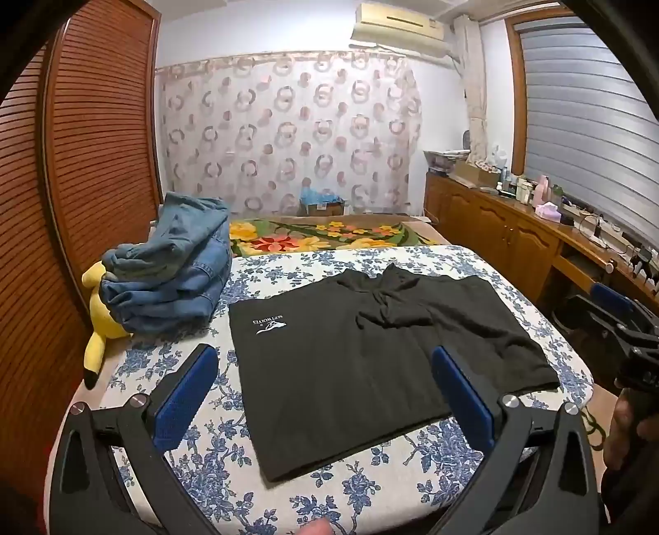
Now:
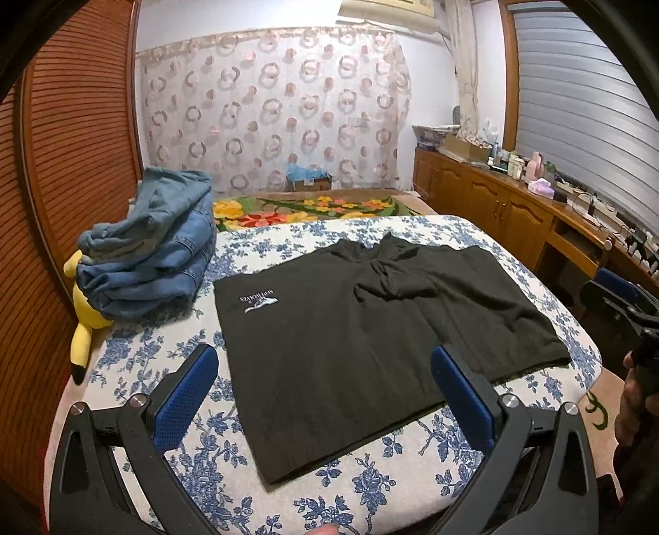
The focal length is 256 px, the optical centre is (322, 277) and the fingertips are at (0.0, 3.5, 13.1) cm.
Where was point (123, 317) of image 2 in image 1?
[145, 331]
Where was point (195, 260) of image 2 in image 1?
[212, 284]
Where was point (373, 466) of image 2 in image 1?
[361, 472]
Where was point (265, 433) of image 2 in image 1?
[269, 439]
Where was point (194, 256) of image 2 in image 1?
[212, 280]
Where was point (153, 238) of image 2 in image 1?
[175, 264]
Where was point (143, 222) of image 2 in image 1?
[166, 248]
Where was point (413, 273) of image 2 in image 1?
[412, 303]
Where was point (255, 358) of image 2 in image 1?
[264, 374]
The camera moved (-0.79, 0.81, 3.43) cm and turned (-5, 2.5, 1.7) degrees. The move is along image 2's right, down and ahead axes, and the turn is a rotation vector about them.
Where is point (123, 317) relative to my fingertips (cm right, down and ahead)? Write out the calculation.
In image 1: (145, 331)
Lens distortion: too large to triangulate
Depth ≈ 24.2 cm
Right of the camera ≈ -24.5 cm
Down from the camera ≈ 4.9 cm
Offset = (right, down, depth) - fingertips = (-24.5, 4.9, 24.2) - (0.0, 3.5, 13.1) = (-24.5, 1.4, 11.1) cm
Is that point where the fingertips would close? no
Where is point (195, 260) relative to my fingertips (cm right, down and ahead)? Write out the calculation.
In image 1: (212, 284)
Lens distortion: small
Without the rotation = (212, 284) rotated by (5, -2.5, -1.7) degrees = (198, 265)
Disparity in y = 265 - 260 = 5 px, too small to triangulate
Depth ≈ 31.5 cm
Right of the camera ≈ -17.1 cm
Down from the camera ≈ -2.3 cm
Offset = (right, down, depth) - fingertips = (-17.1, -2.3, 31.5) - (0.0, 3.5, 13.1) = (-17.1, -5.8, 18.4) cm
Is that point where the fingertips would close? no
